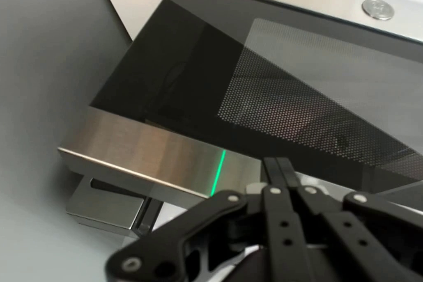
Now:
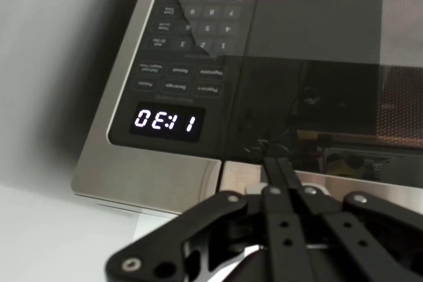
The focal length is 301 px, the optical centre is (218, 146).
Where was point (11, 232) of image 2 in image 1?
[26, 239]
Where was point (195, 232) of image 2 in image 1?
on the gripper
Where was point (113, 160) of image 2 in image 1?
[89, 196]
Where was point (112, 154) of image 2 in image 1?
[90, 193]
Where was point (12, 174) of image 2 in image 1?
[35, 202]
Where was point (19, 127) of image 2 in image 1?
[45, 175]
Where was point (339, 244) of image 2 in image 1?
on the gripper
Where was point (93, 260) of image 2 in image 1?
[75, 278]
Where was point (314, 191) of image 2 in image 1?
on the gripper
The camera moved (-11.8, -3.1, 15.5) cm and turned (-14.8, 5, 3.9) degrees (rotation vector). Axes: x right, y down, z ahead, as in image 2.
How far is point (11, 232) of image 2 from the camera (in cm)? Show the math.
In image 1: (26, 239)
Lens distortion: small
With the camera's turn undone = (26, 239) rotated by (14.8, -5, -3.9) degrees = (2, 175)
Parallax in y = 175 - 232 = -57 px
Pixels from centre = 175 - 146 = 29 px
Depth = (focal length * move down - pixels from centre * move ahead) / parallax = (301 * (-3.1) - 29 * 15.5) / (-57) = (-933.1 - 449.5) / (-57) = -1382.6 / (-57) = 24.3 cm
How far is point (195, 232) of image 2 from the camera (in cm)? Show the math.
In image 1: it moves with the camera, so can't triangulate
Depth: about 9.8 cm
